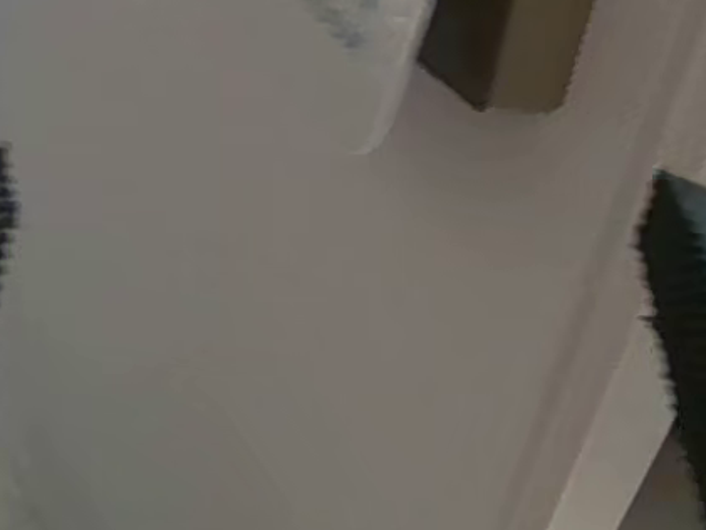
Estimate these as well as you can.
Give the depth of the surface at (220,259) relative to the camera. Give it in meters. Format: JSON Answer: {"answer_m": 0.447}
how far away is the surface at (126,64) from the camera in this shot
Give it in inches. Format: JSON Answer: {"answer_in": 18.1}
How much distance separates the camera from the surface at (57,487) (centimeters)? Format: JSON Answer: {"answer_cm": 92.2}
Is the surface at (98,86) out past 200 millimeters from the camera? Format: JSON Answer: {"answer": true}
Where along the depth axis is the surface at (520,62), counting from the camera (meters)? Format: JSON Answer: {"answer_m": 0.234}
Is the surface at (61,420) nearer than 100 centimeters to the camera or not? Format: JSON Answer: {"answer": true}
